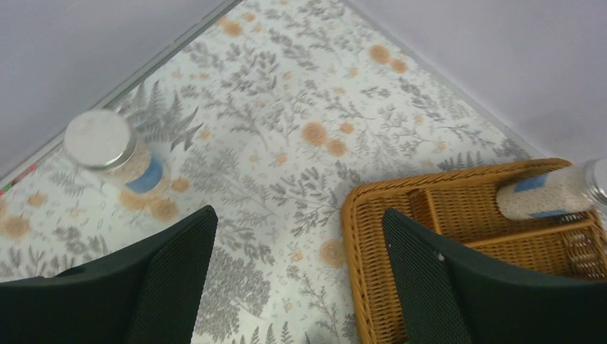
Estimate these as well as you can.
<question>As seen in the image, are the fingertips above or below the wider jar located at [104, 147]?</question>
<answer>Below</answer>
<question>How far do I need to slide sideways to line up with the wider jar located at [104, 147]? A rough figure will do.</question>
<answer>Left 18 centimetres</answer>
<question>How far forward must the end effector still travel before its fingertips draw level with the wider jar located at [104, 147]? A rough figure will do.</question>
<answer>11 centimetres</answer>
